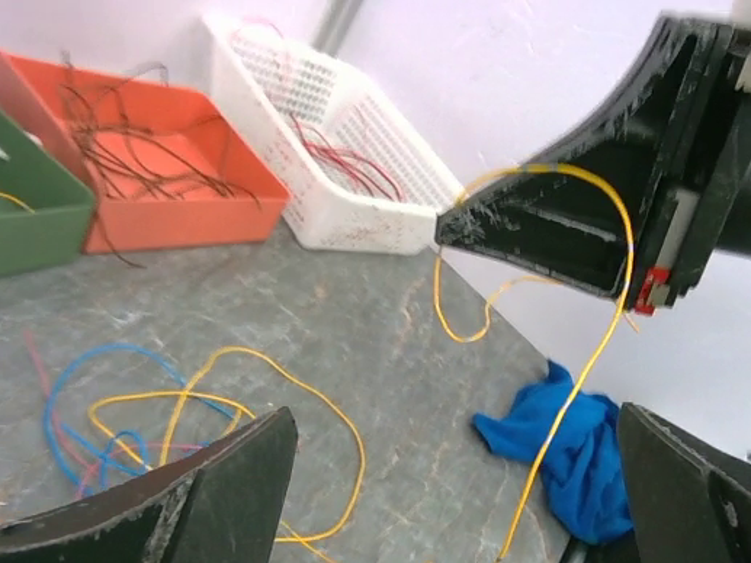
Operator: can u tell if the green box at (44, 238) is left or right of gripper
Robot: Left.
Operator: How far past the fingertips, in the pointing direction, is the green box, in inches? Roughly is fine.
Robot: 9 inches.
